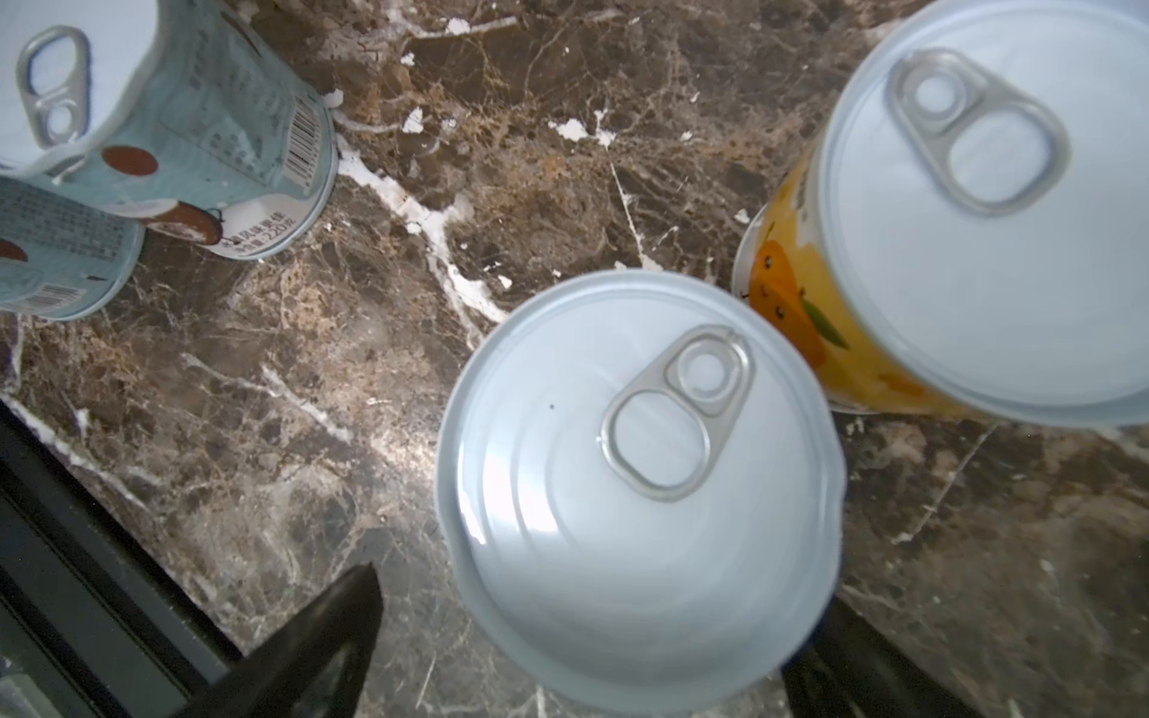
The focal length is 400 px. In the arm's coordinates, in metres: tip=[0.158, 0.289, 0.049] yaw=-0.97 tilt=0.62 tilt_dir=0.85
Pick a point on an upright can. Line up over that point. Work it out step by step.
Upright can: at (641, 491)
Where the gripper would land: (569, 584)
Gap right in the image: about 0.016 m
Gap up in the image: about 0.024 m
Image right, in the arm's axes = (cos(yaw), sin(yaw)) = (cos(-0.97), sin(-0.97)) = (0.565, -0.825)
Image up, in the arm's axes = (-sin(yaw), cos(yaw)) = (0.825, 0.565)
Move = gap right * image right + gap up * image up = 0.016 * (0.565, -0.825) + 0.024 * (0.825, 0.565) = (0.029, 0.000) m
Target = tip + move = (0.158, 0.289) + (0.029, 0.000) = (0.187, 0.289) m
Length of the move = sqrt(0.029^2 + 0.000^2) = 0.029 m
Lined up to begin with (within 0.02 m)? 0.029 >= 0.02, so no
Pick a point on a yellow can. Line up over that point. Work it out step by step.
Yellow can: at (988, 217)
Where the gripper would land: (569, 584)
Gap right in the image: about 0.079 m
Gap up in the image: about 0.069 m
Image right, in the arm's axes = (cos(yaw), sin(yaw)) = (cos(-0.97), sin(-0.97)) = (0.565, -0.825)
Image up, in the arm's axes = (-sin(yaw), cos(yaw)) = (0.825, 0.565)
Move = gap right * image right + gap up * image up = 0.079 * (0.565, -0.825) + 0.069 * (0.825, 0.565) = (0.102, -0.026) m
Target = tip + move = (0.158, 0.289) + (0.102, -0.026) = (0.260, 0.263) m
Length of the move = sqrt(0.102^2 + (-0.026)^2) = 0.105 m
Lined up to begin with (within 0.02 m)? 0.105 >= 0.02, so no
